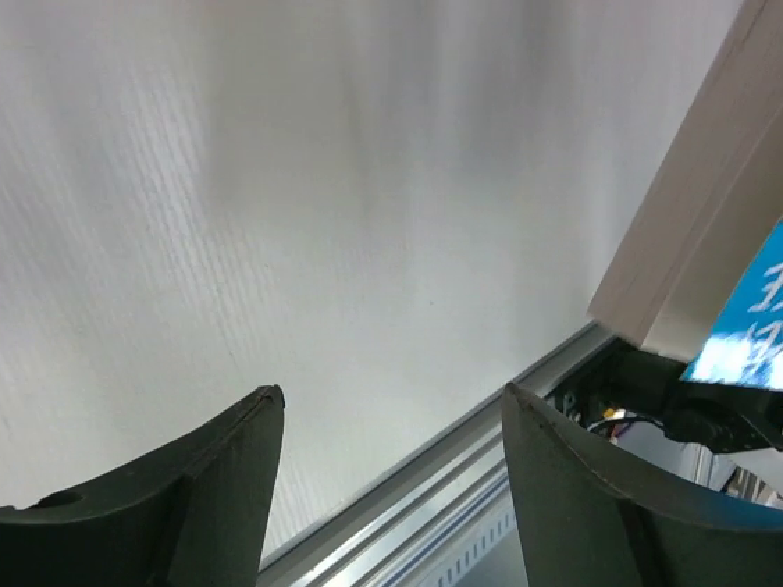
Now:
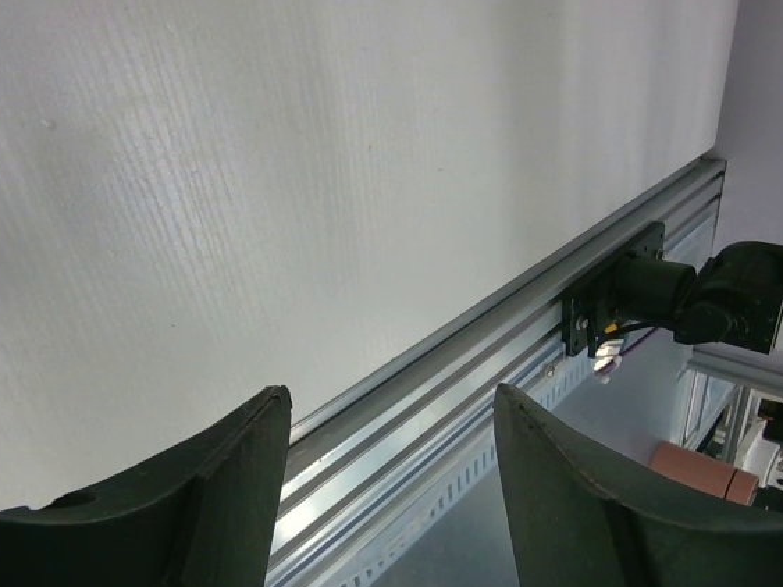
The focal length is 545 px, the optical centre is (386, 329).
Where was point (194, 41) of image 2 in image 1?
[204, 242]
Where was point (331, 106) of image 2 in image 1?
[327, 270]
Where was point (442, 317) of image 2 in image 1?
[433, 429]
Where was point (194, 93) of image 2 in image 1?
[203, 284]
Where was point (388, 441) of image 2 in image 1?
[379, 545]
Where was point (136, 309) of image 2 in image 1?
hidden
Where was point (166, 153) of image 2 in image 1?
[177, 336]
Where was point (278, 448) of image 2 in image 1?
on the gripper
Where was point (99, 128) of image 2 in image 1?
[121, 326]
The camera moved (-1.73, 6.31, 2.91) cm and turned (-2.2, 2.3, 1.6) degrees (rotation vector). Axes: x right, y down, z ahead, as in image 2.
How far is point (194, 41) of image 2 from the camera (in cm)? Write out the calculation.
Same point in image 1: (204, 242)
Lens distortion: small
Without the rotation = (204, 242) rotated by (2.2, -2.3, -1.6) degrees = (175, 225)
Parallax in y = 225 - 41 = 184 px
Pixels from centre = 225 - 329 = -104 px
Depth = (focal length × move down - pixels from centre × move ahead) / parallax = (545 × 6.31 - (-104) × 2.91) / 184 = (3438.95 - (-302.64)) / 184 = 3741.59 / 184 = 20.3 cm
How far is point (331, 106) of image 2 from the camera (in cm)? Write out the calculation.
Same point in image 1: (327, 270)
Lens distortion: small
Without the rotation = (327, 270) rotated by (2.2, -2.3, -1.6) degrees = (302, 250)
Parallax in y = 250 - 106 = 144 px
Pixels from centre = 250 - 329 = -79 px
Depth = (focal length × move down - pixels from centre × move ahead) / parallax = (545 × 6.31 - (-79) × 2.91) / 144 = (3438.95 - (-229.89)) / 144 = 3668.84 / 144 = 25.5 cm
